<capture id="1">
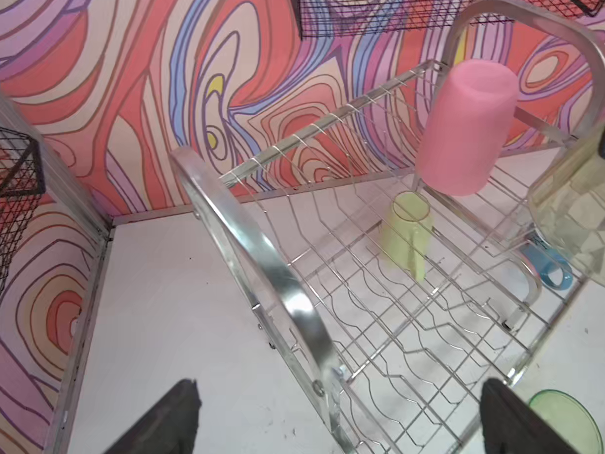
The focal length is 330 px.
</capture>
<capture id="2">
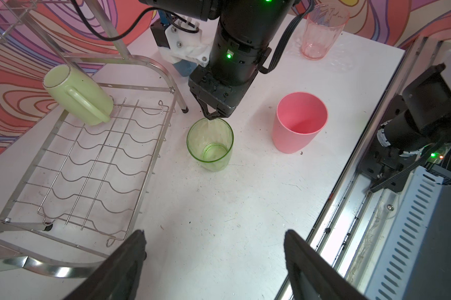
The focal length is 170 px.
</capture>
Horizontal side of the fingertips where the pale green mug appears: left
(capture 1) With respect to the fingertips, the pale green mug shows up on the right side of the frame.
